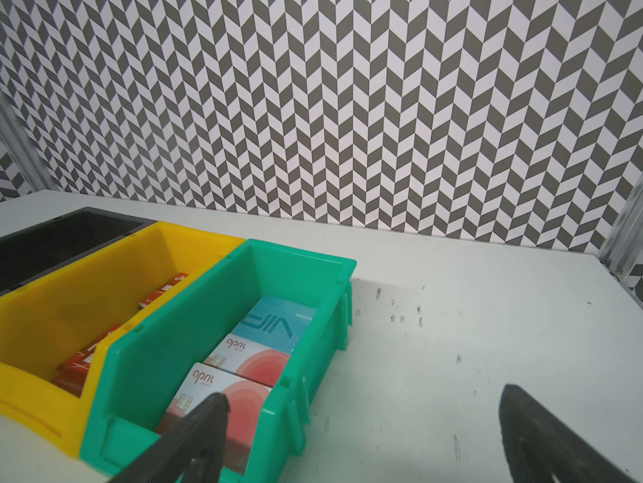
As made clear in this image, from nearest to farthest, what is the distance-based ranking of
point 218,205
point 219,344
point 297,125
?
point 219,344, point 297,125, point 218,205

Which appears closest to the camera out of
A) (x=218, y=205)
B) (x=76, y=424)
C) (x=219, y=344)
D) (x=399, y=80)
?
(x=76, y=424)

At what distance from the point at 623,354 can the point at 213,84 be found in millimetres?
658

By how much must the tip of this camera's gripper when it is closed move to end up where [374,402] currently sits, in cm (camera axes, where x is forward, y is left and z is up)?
(13.2, -3.8, -7.6)

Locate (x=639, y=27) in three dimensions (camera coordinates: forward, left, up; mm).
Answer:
(301, -378, 238)

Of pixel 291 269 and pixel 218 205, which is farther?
pixel 218 205

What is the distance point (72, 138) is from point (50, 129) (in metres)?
0.054

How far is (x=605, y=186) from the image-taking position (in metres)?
0.372

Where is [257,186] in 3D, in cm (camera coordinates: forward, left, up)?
(54.8, 12.2, 10.1)

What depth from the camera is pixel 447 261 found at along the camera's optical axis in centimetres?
40.0

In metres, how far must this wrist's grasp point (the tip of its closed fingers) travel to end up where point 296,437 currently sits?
0.117

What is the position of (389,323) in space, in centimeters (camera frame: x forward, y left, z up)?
(30.5, -8.0, -8.8)

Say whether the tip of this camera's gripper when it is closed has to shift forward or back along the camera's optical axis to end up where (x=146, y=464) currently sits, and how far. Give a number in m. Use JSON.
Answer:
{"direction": "back", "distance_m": 0.036}

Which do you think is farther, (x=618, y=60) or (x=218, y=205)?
(x=218, y=205)

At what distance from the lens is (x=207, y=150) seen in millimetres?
549

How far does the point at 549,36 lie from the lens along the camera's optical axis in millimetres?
331

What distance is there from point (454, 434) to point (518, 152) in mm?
382

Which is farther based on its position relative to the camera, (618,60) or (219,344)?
(618,60)

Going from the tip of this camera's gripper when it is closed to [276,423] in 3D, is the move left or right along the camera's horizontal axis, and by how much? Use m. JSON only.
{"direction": "left", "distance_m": 0.031}

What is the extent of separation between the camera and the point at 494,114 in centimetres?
38.2

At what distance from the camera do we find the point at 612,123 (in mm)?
342

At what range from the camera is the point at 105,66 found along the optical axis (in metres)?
0.533

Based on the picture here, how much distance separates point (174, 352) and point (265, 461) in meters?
0.113

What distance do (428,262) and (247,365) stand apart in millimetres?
290

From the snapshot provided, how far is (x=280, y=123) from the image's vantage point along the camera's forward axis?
19.04 inches

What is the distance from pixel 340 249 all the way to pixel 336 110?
0.699ft

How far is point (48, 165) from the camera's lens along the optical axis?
2.268ft
